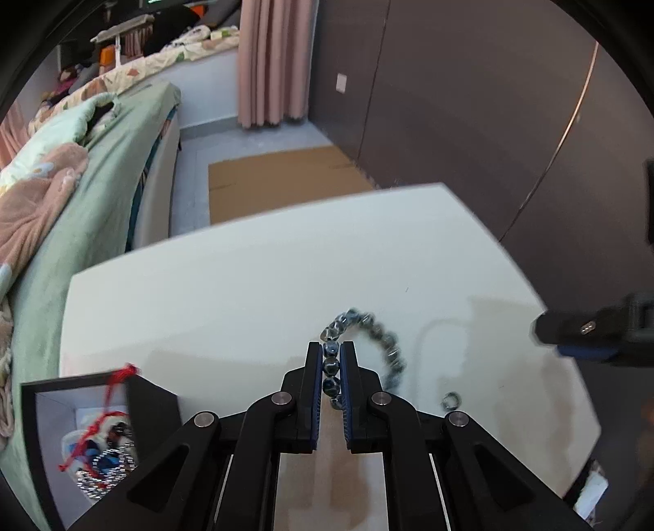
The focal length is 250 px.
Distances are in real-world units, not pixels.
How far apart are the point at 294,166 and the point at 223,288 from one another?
1.039 metres

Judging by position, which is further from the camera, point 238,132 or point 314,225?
point 238,132

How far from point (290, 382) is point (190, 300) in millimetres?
114

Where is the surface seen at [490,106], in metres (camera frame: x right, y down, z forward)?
(0.396, -0.436, 0.404)

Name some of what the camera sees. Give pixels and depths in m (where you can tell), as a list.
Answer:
- white table [245, 286]: 0.174 m
- small silver ring [450, 401]
- bed [81, 196]
- open black box [28, 409]

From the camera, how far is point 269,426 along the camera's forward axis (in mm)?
63

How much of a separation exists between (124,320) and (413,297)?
0.732 ft

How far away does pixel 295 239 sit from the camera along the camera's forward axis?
0.204 metres

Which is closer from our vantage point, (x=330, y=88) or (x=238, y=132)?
(x=330, y=88)

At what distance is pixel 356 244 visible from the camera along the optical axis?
8.14 inches

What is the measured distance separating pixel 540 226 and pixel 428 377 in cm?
53.0

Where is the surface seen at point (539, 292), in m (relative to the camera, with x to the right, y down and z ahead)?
(0.512, 0.020, 0.454)

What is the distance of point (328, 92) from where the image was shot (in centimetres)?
106.9

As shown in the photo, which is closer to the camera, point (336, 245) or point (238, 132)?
point (336, 245)

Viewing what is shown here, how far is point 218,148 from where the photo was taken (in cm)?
114.3

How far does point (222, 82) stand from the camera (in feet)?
3.303

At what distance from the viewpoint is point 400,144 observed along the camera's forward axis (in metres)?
0.772

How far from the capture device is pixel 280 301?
6.71 inches
